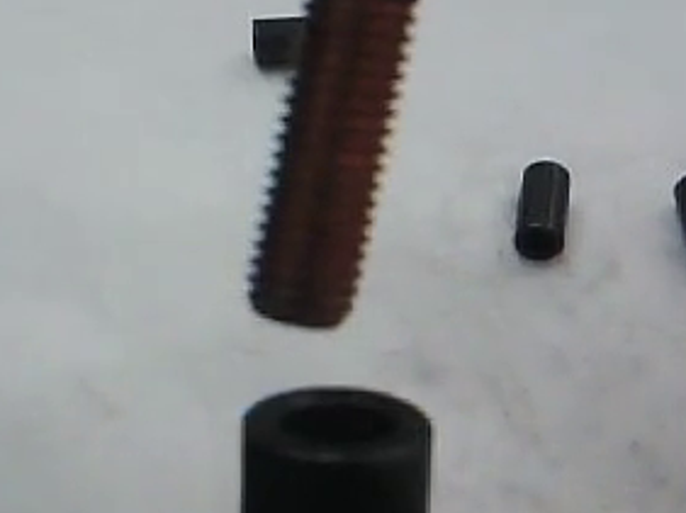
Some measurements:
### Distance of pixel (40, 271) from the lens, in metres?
0.406 metres or so.

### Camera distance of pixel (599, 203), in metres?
Approximately 0.438 metres.

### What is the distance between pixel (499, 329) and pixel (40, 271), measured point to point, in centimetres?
Roughly 15.7 centimetres in a straight line.

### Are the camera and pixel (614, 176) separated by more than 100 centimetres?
no

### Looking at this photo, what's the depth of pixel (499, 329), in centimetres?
The camera is 39.7 centimetres from pixel (499, 329).

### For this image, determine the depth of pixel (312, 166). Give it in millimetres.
Estimated at 95 millimetres.

